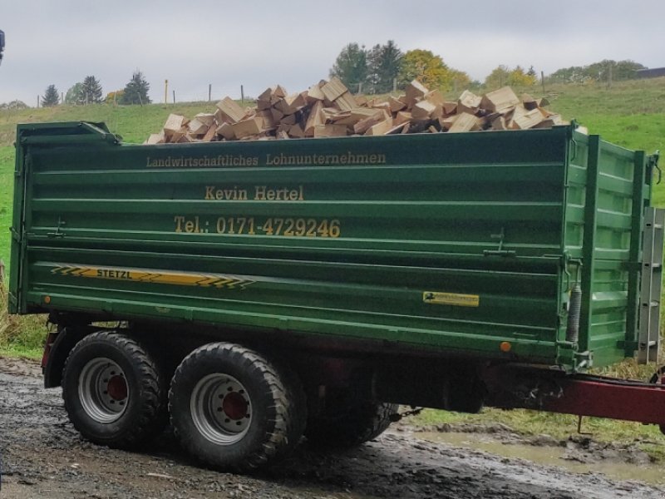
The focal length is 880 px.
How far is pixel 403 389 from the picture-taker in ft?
19.4

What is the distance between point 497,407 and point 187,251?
8.24ft

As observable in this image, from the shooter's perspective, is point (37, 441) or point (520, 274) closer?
point (520, 274)

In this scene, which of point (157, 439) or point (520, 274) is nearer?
point (520, 274)

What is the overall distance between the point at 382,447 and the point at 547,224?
306 centimetres

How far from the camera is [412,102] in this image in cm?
641

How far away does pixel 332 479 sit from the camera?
20.9 ft

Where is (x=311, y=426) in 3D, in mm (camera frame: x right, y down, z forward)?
(-175, 1462, 7281)

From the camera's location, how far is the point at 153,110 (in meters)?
44.6

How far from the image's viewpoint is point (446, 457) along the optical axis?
23.6 ft

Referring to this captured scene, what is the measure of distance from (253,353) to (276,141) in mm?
1495

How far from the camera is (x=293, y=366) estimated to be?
629 cm

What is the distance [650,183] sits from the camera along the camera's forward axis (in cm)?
618

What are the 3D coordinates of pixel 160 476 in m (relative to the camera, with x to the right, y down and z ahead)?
(-1.17, 1.54, 5.99)

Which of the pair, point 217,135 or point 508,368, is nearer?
point 508,368

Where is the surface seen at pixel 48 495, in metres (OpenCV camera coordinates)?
(-1.70, 1.47, 5.27)

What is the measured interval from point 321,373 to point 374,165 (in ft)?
5.05

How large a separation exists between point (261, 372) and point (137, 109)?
41.1m

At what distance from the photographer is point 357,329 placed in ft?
18.9

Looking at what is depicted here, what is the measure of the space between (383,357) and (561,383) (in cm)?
118

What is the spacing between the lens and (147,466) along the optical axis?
20.5 ft
